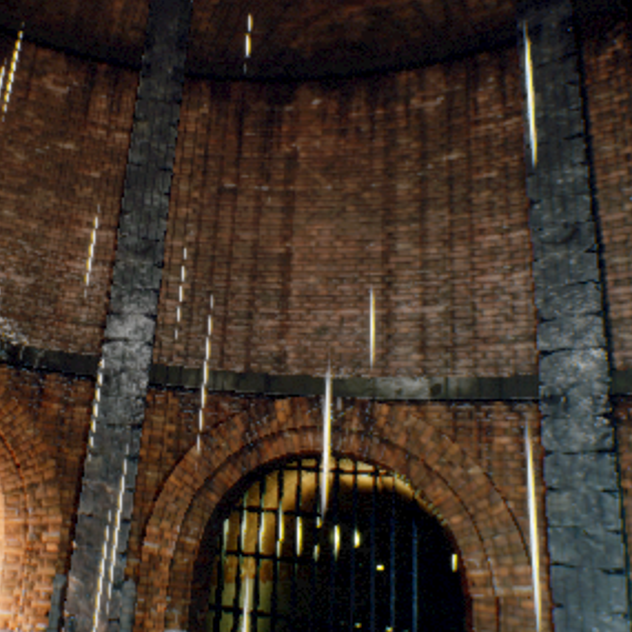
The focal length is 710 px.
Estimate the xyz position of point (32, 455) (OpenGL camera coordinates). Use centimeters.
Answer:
(-360, -178, -850)

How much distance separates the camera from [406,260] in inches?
394

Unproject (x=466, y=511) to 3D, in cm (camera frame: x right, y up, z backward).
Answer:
(164, -225, -882)

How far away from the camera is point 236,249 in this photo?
10260 millimetres

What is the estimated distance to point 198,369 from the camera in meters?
9.52

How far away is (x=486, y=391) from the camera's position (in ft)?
29.8

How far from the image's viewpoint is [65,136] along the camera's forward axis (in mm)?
10021

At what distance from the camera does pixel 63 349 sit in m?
9.17

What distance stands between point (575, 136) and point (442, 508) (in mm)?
4811

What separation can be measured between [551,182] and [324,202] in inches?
113

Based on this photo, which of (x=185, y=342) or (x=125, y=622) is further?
(x=185, y=342)

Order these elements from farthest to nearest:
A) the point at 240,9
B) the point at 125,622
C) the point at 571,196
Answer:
the point at 240,9 → the point at 571,196 → the point at 125,622

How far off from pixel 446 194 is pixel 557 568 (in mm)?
4800

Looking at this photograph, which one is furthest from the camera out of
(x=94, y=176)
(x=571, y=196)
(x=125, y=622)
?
(x=94, y=176)

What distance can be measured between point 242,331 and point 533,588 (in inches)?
177

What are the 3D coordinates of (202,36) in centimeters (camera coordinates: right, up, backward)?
(-186, 452, -1127)

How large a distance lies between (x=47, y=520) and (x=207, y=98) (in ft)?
22.0

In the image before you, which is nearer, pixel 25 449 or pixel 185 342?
pixel 25 449

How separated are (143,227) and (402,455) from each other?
15.2 ft

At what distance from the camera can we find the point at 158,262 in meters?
9.78

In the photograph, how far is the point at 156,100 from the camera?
10.5m

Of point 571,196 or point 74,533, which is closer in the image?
point 74,533

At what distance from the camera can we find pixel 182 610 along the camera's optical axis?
8697 mm
